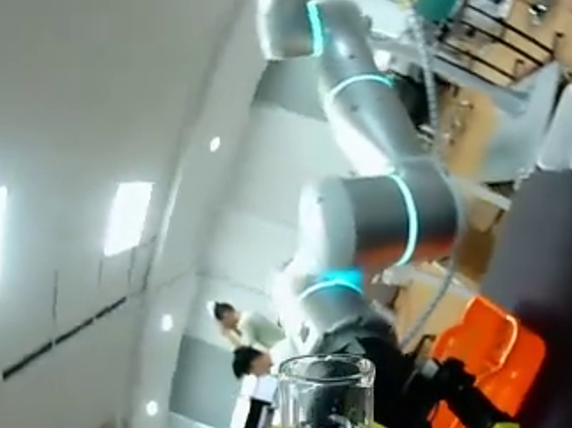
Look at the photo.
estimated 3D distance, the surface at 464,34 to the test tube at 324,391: 4.48 m
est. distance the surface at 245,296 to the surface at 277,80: 3.20 m
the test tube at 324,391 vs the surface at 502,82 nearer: The test tube at 324,391
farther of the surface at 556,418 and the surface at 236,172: The surface at 236,172
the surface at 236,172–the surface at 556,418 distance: 5.24 m
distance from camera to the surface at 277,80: 5.33 m
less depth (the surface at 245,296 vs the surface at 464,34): The surface at 464,34
